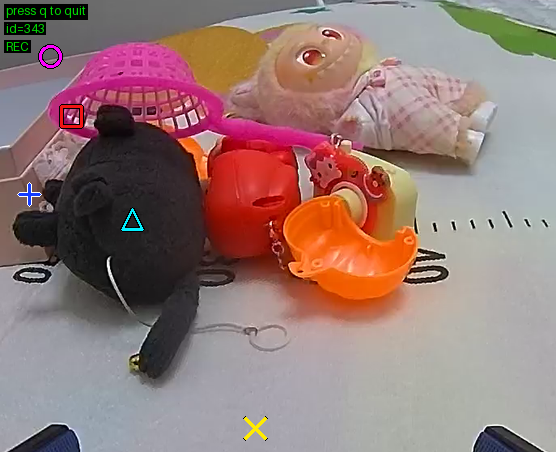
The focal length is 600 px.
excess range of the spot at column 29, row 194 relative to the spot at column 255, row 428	87 mm
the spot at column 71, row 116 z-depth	266 mm
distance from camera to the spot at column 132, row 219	240 mm
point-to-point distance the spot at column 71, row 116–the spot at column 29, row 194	52 mm
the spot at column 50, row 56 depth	1294 mm
